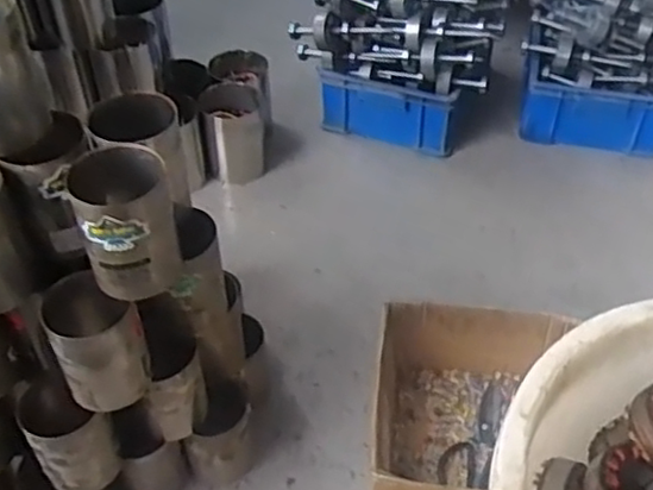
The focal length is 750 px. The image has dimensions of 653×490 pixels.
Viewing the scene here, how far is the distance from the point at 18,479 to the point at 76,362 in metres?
0.276

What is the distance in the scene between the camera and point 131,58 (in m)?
1.262

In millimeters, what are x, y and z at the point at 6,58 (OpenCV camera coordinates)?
(-288, -168, 677)

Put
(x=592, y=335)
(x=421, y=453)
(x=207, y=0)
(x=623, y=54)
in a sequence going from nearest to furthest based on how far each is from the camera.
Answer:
(x=592, y=335) → (x=421, y=453) → (x=623, y=54) → (x=207, y=0)

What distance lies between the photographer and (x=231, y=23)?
6.279 ft

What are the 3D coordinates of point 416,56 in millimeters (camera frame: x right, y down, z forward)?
(165, -343, 1356)

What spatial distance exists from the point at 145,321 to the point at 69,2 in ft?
2.038

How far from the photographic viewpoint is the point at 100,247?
0.711 meters

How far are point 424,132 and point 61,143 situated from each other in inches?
33.74

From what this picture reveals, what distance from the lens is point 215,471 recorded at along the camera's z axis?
0.998 m

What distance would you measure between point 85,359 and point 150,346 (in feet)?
0.283

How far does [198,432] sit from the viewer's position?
952 millimetres

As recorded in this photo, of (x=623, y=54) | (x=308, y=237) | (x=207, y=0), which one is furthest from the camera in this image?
(x=207, y=0)

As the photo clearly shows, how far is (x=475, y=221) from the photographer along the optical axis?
1.386 metres

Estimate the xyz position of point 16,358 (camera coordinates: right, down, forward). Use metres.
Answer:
(-0.341, 0.125, 0.831)

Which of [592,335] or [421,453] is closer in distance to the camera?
[592,335]

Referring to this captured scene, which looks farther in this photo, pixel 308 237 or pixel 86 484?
pixel 308 237

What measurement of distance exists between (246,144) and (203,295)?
61.2 cm

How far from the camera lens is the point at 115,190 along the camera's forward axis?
744 millimetres

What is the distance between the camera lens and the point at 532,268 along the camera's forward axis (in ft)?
4.358

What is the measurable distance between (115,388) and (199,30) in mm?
1245

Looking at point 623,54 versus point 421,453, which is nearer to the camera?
point 421,453

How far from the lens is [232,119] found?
4.568 feet
